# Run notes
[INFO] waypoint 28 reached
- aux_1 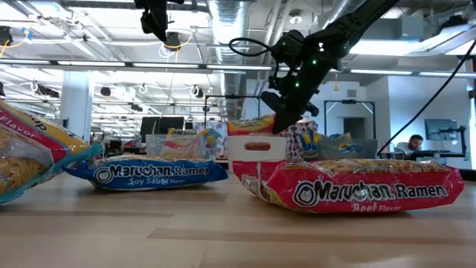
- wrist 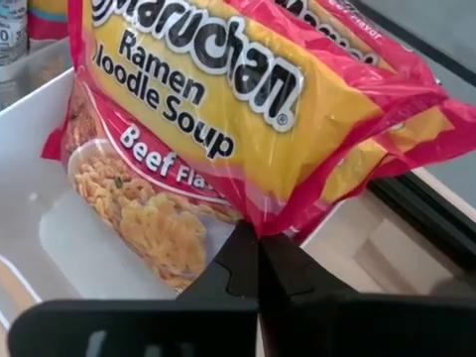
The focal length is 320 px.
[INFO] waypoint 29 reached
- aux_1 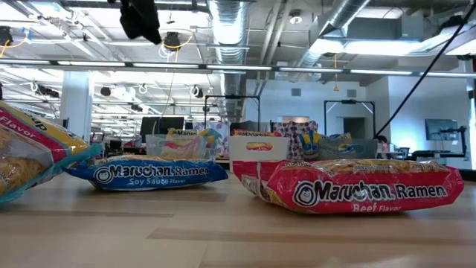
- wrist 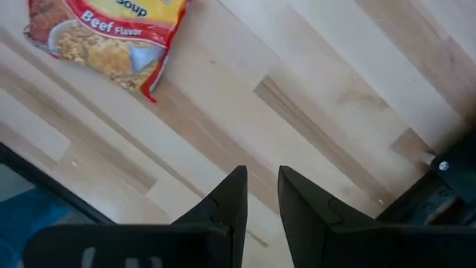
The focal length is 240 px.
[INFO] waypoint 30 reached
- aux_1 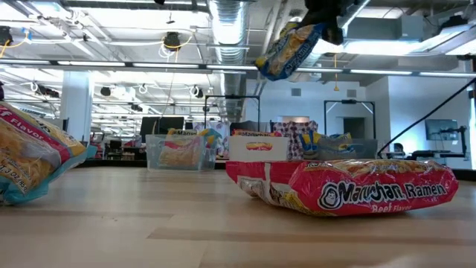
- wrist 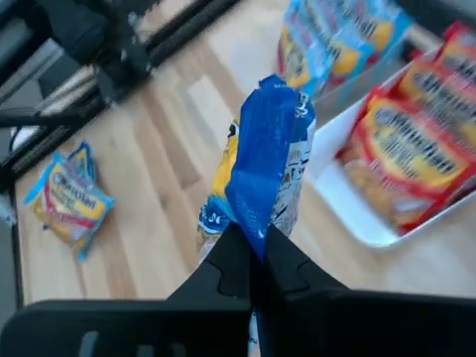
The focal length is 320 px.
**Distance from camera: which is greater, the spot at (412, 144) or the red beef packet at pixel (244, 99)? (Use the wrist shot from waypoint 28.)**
The spot at (412, 144)

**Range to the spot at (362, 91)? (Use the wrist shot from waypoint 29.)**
Roughly 25 centimeters

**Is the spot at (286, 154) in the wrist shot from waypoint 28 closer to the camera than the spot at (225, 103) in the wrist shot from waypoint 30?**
Yes

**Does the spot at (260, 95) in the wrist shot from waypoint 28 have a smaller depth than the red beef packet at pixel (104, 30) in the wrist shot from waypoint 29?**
Yes

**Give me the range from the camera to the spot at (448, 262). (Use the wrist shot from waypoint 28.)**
Roughly 22 centimeters

